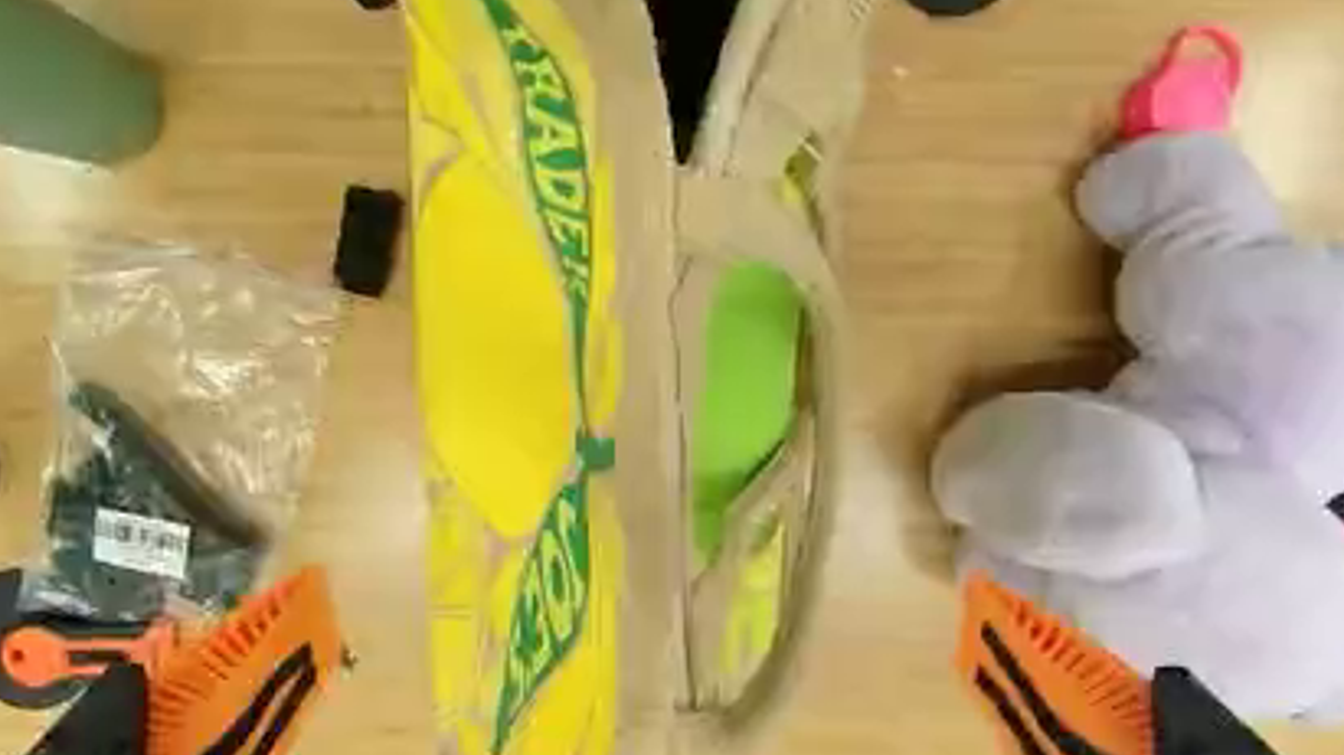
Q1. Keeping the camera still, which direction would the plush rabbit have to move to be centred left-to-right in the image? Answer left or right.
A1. Left.

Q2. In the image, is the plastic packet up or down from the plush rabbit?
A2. Up.

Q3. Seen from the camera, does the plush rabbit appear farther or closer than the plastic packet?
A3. Closer.

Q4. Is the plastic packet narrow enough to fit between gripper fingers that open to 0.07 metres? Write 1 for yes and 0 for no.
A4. 0

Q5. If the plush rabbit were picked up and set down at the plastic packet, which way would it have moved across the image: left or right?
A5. Left.

